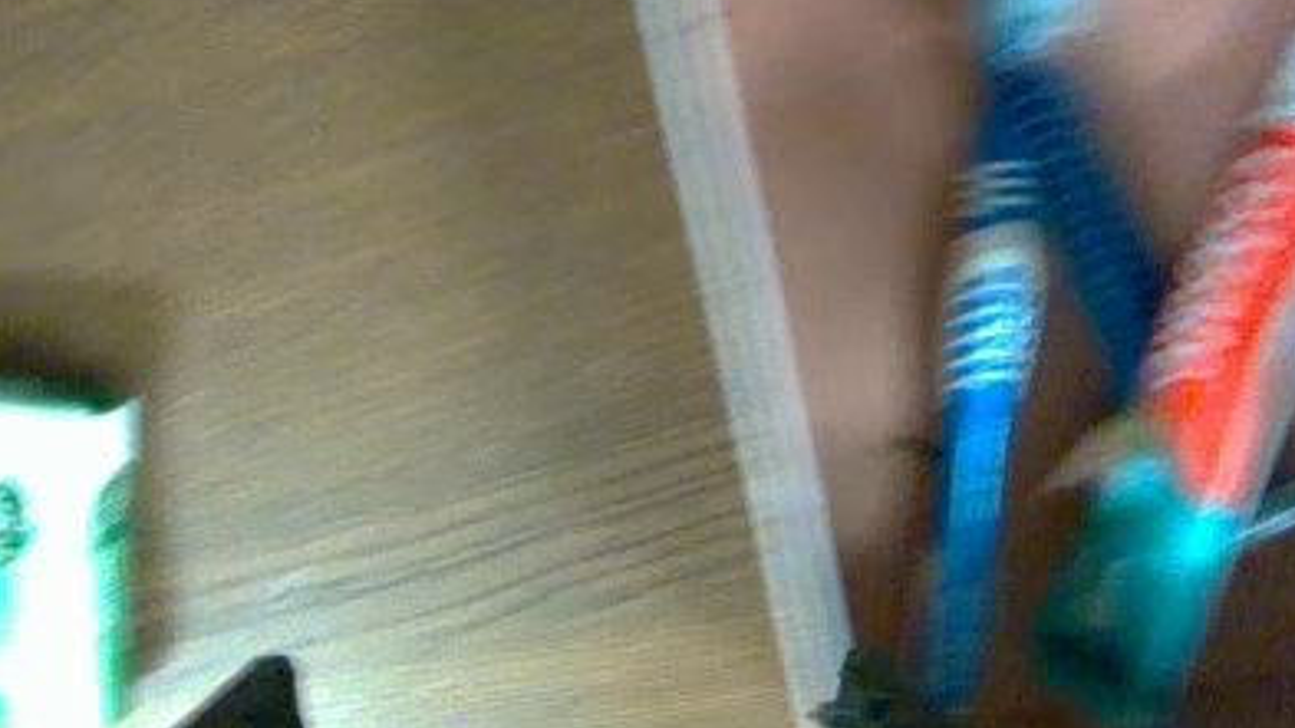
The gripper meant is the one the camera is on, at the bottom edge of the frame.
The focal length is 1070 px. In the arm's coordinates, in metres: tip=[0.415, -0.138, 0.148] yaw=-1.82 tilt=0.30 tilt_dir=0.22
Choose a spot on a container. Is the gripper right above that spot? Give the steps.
Container: pixel (723, 396)
Spot straight below the gripper: (666, 356)
Error right in the image: about 0.013 m
Error up in the image: about -0.009 m
Image right, in the arm's axes = (cos(yaw), sin(yaw)) = (cos(-1.82), sin(-1.82)) = (-0.247, -0.969)
Image up, in the arm's axes = (-sin(yaw), cos(yaw)) = (0.969, -0.247)
Move = error right * image right + error up * image up = 0.013 * (-0.247, -0.969) + (-0.009) * (0.969, -0.247) = (-0.012, -0.010) m
New position = tip + move = (0.415, -0.138) + (-0.012, -0.010) = (0.403, -0.148) m
Distance to move = sqrt((-0.012)^2 + (-0.010)^2) = 0.016 m
Lined up (within 0.02 m)? 0.016 < 0.02, so yes
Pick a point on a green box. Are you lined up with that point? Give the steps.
Green box: pixel (4, 558)
Spot straight below the gripper: (666, 356)
Error right in the image: about -0.149 m
Error up in the image: about -0.047 m
Image right, in the arm's axes = (cos(yaw), sin(yaw)) = (cos(-1.82), sin(-1.82)) = (-0.247, -0.969)
Image up, in the arm's axes = (-sin(yaw), cos(yaw)) = (0.969, -0.247)
Move = error right * image right + error up * image up = -0.149 * (-0.247, -0.969) + (-0.047) * (0.969, -0.247) = (-0.009, 0.156) m
New position = tip + move = (0.415, -0.138) + (-0.009, 0.156) = (0.406, 0.018) m
Distance to move = sqrt((-0.009)^2 + 0.156^2) = 0.156 m
Lined up (within 0.02 m)? 0.156 >= 0.02, so no
